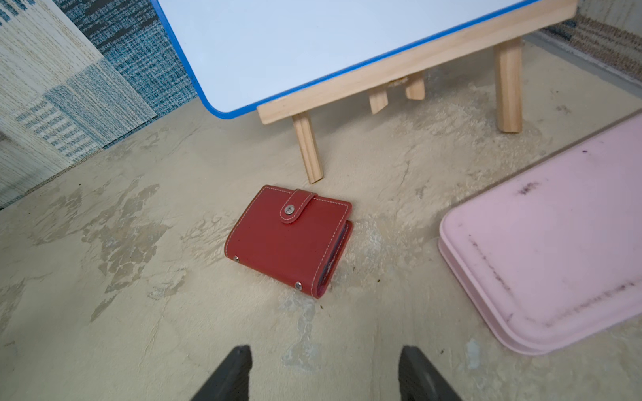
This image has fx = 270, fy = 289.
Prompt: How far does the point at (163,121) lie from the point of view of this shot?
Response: 19.4 inches

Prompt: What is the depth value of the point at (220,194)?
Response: 12.9 inches

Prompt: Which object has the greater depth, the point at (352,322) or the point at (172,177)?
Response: The point at (172,177)

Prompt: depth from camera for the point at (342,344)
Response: 7.4 inches

